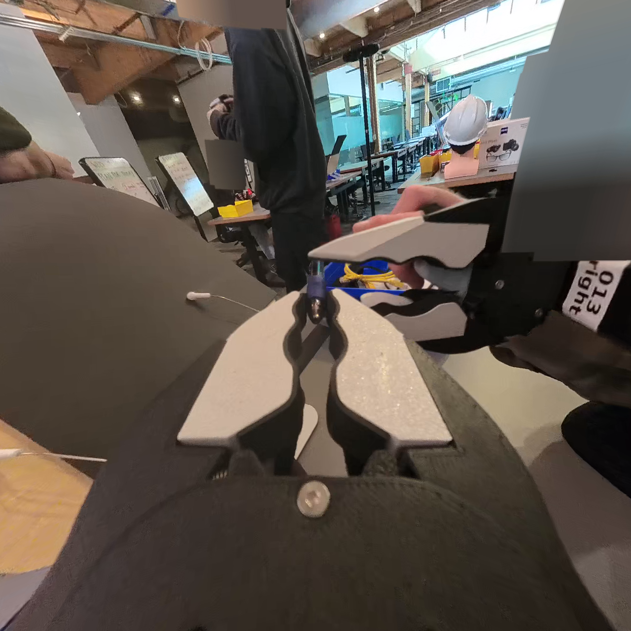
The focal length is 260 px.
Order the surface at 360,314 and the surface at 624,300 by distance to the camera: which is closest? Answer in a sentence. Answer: That's the surface at 360,314.
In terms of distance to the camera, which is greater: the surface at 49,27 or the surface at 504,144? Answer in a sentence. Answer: The more distant is the surface at 49,27.
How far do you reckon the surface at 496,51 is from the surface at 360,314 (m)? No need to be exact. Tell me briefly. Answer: Around 7.41 metres, point to point.
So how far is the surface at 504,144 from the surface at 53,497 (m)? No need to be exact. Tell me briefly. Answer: Somewhere around 2.22 metres.
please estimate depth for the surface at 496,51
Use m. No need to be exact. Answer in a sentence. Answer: That's 4.77 metres.
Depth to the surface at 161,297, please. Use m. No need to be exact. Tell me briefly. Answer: 0.31 metres or so.
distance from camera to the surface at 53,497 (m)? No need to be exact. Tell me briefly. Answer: 0.18 metres.
